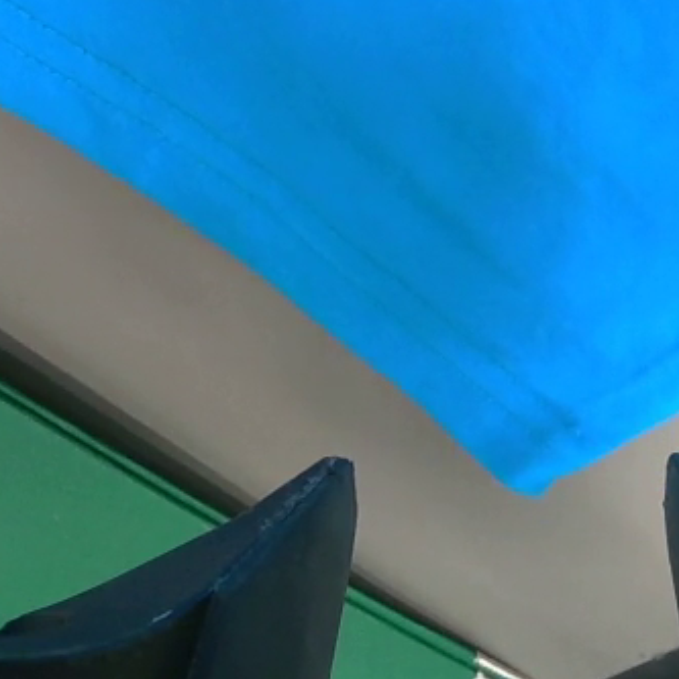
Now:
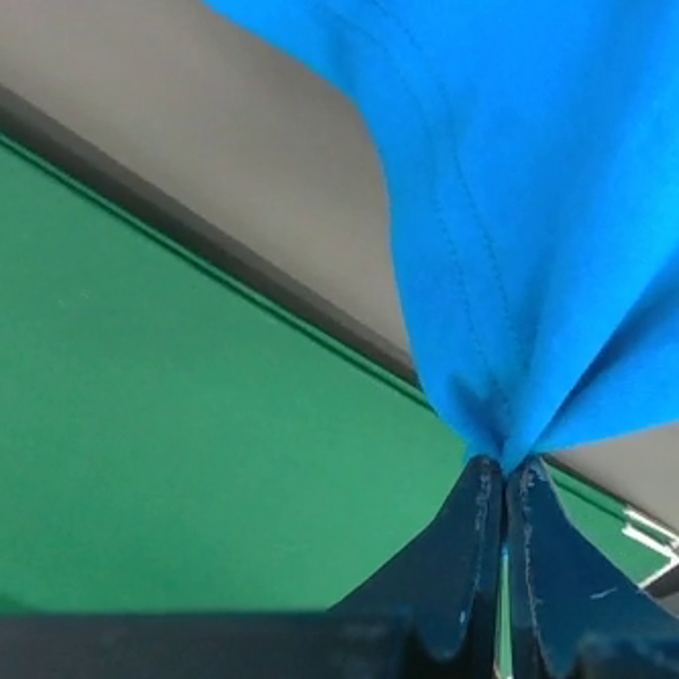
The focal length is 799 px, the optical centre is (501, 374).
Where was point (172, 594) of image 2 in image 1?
out of view
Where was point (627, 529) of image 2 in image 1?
[477, 678]
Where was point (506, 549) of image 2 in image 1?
on the gripper
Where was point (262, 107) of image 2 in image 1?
[70, 227]
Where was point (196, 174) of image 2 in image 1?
[2, 291]
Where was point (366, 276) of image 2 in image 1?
[189, 406]
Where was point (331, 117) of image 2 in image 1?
[145, 242]
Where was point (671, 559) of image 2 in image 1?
out of view
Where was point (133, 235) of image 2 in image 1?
out of view
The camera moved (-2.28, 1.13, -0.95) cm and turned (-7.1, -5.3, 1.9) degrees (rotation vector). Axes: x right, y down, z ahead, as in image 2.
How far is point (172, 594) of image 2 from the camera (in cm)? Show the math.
In image 1: out of view, so can't triangulate
Depth ~ 27.0 cm
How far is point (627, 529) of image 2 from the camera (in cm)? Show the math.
In image 1: (477, 678)
Lens distortion: small
Without the rotation = (477, 678) rotated by (7.1, 5.3, -1.9) degrees = (559, 569)
Parallax in x = 559 - 627 = -68 px
Pixels from centre = 559 - 501 = 58 px
Depth = (focal length * move right - pixels from centre * move ahead) / parallax = (799 * (-2.28) - 58 * (-0.95)) / (-68) = (-1821.72 - (-55.1)) / (-68) = -1766.62 / (-68) = 26.0 cm
